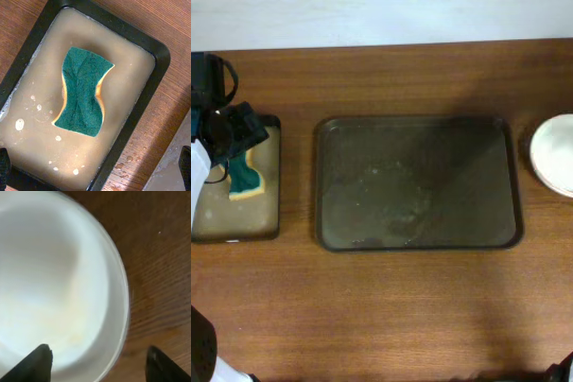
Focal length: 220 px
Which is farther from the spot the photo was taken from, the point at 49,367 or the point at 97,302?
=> That's the point at 97,302.
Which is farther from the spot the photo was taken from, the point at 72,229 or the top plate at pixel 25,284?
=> That's the top plate at pixel 25,284.
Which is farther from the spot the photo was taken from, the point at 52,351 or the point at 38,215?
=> That's the point at 52,351.
